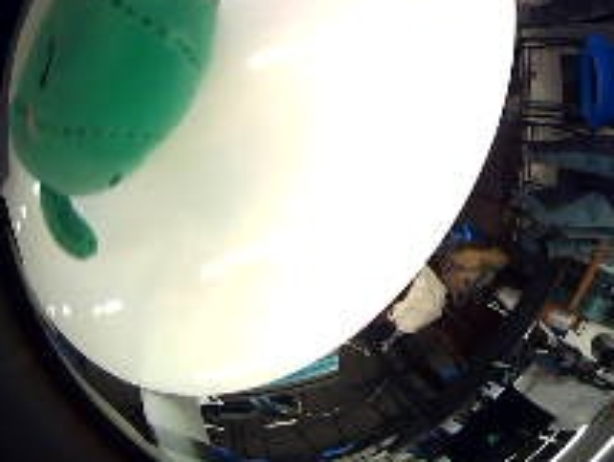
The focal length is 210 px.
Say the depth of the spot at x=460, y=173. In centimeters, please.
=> 18.0 centimeters
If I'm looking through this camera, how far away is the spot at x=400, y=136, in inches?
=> 5.7 inches
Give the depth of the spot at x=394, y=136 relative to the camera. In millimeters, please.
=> 144 millimeters
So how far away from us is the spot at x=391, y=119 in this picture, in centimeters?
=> 13.6 centimeters
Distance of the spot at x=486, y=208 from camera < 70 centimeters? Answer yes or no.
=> no
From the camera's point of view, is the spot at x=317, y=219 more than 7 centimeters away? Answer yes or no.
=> yes
